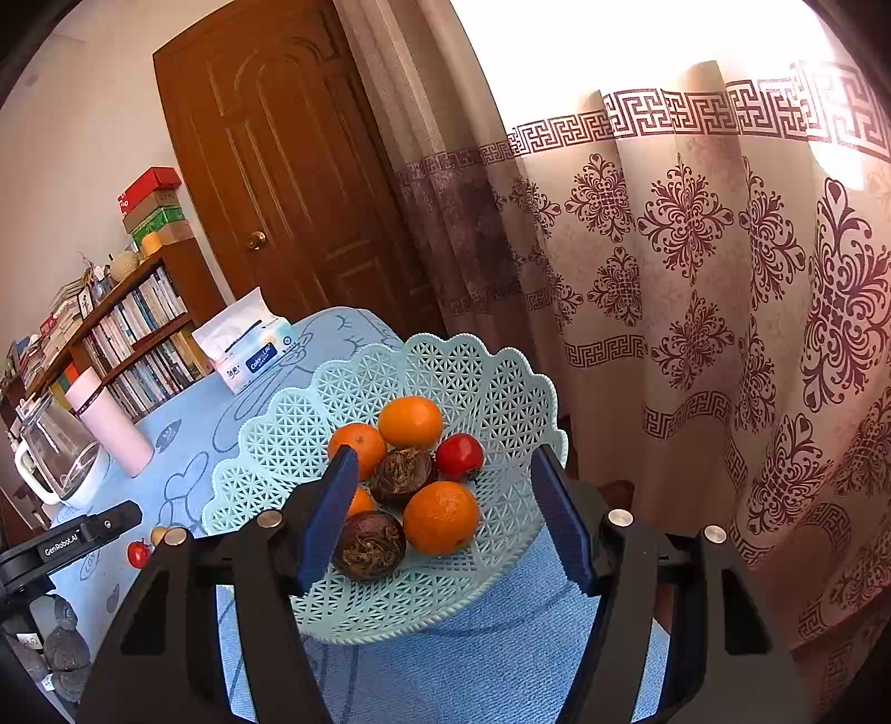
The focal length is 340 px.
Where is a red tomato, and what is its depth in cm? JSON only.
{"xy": [459, 453], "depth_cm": 19.3}
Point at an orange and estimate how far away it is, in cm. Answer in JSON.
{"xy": [440, 516], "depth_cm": 14.6}
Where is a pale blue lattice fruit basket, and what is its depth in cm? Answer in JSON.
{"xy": [490, 398], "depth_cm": 22.1}
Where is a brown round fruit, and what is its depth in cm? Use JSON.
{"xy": [369, 549], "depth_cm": 14.4}
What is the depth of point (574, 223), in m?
0.48
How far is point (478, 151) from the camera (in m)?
0.73
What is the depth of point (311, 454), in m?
0.24
